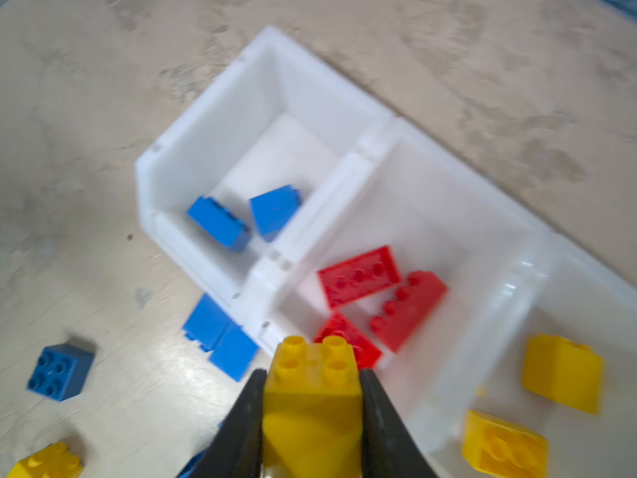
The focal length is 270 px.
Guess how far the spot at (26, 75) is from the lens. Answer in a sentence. The range from the camera to the spot at (26, 75) is 295mm.
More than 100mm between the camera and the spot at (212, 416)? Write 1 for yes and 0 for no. 1
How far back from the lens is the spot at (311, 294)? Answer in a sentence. Along the camera's viewing axis, the spot at (311, 294) is 241mm out.
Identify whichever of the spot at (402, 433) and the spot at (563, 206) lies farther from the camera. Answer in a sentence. In this photo, of the spot at (402, 433) and the spot at (563, 206), the more distant one is the spot at (563, 206).
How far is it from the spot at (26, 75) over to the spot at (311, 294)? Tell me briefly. Straight-line distance, the spot at (26, 75) to the spot at (311, 294): 397mm.
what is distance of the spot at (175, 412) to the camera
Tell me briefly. Measured from the camera, the spot at (175, 412) is 229mm away.
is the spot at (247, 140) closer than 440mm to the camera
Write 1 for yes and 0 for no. 1
